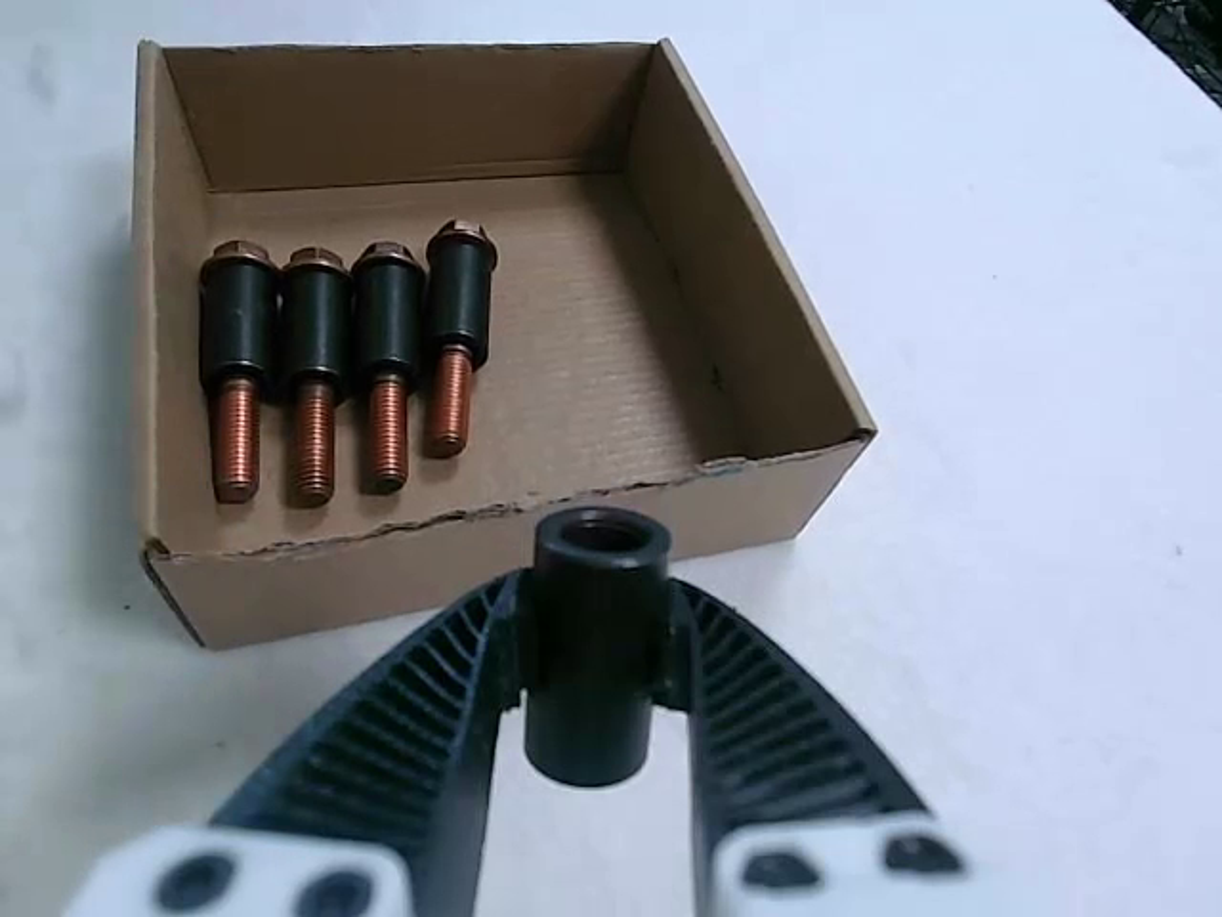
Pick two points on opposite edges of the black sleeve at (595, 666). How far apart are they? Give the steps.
Real span ~ 4.2 cm
Endpoints: (589, 788), (604, 509)
Apparent span = sqrt((604 - 589)**2 + (788 - 509)**2) = 279 px
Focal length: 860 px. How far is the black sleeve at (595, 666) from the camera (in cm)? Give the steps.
Distance = focal length * real span / apparent span = 860 * 4.2 / 279 = 12.9 cm
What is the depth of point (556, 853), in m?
0.180
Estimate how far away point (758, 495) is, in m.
0.203
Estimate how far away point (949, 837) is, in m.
0.077
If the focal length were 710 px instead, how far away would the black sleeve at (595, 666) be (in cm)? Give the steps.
Distance = focal length * real span / apparent span = 710 * 4.2 / 279 = 10.7 cm
